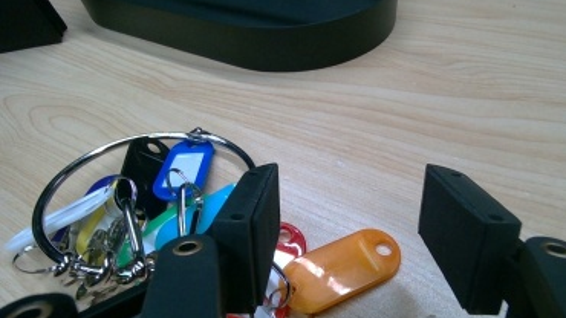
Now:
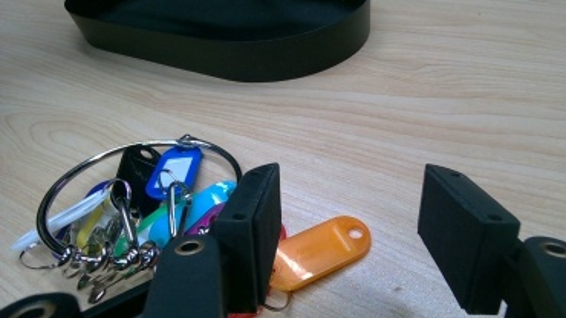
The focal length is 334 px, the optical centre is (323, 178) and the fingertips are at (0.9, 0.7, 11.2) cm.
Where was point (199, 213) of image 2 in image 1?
[211, 217]
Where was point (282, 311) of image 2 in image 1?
out of view
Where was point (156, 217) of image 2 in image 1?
[164, 221]
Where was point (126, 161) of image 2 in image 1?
[131, 155]
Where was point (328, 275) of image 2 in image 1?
[354, 297]
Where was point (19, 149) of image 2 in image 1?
[17, 134]
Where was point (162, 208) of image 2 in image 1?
[171, 210]
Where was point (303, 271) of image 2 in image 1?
[326, 291]
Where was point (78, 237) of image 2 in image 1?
[78, 240]
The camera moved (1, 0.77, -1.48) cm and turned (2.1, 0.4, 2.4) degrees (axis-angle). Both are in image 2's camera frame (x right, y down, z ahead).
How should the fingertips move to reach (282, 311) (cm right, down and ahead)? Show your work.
In image 1: out of view, so can't triangulate
Estimated depth ≈ 12.5 cm
Right of the camera = (x − centre x) × depth / focal length = (282 − 323) × 12.5 / 334 = -1.5 cm
Down from the camera = (y − centre y) × depth / focal length = (311 − 178) × 12.5 / 334 = 5.0 cm
Offset = (right, down, depth) − fingertips = (-1.5, 5.0, 12.5) − (0.9, 0.7, 11.2) = (-2.4, 4.3, 1.3) cm
Between the fingers? no
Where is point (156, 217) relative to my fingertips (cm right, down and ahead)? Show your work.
In image 1: (164, 221)
Lens distortion: small
With the camera's turn undone = (164, 221) rotated by (-2.1, -0.4, -2.4) degrees = (162, 240)
Parallax in y = 240 − 217 = 23 px
Pixels from centre = 240 − 178 = 62 px
Depth = (focal length × move down − pixels from centre × move ahead) / parallax = (334 × 0.77 − 62 × (-1.48)) / 23 = (257.18 − (-91.76)) / 23 = 348.94 / 23 = 15.2 cm
Right of the camera = (x − centre x) × depth / focal length = (156 − 323) × 15.2 / 334 = -7.6 cm
Down from the camera = (y − centre y) × depth / focal length = (217 − 178) × 15.2 / 334 = 1.8 cm
Offset = (right, down, depth) − fingertips = (-7.6, 1.8, 15.2) − (0.9, 0.7, 11.2) = (-8.5, 1.1, 4.0) cm
Between the fingers? no
